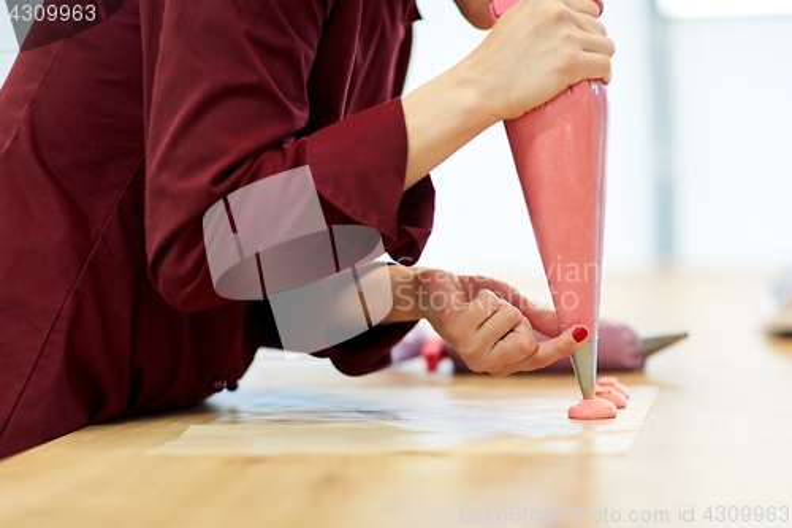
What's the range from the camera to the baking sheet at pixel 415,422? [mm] It's 995 millimetres away.
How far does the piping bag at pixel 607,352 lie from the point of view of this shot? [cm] Its depth is about 135.6 centimetres.
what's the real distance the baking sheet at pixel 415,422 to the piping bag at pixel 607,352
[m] About 0.430 metres, straight-line.
